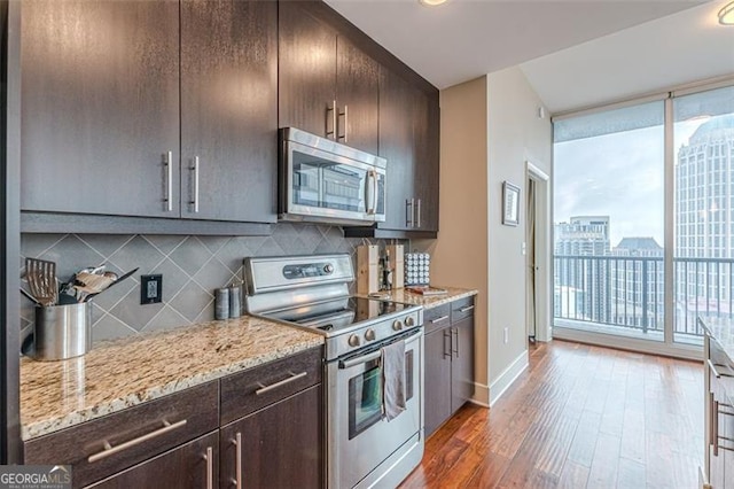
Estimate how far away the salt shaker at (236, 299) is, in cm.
179.7
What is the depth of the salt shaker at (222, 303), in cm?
174.6
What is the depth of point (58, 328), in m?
1.143
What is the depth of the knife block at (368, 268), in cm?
257.6
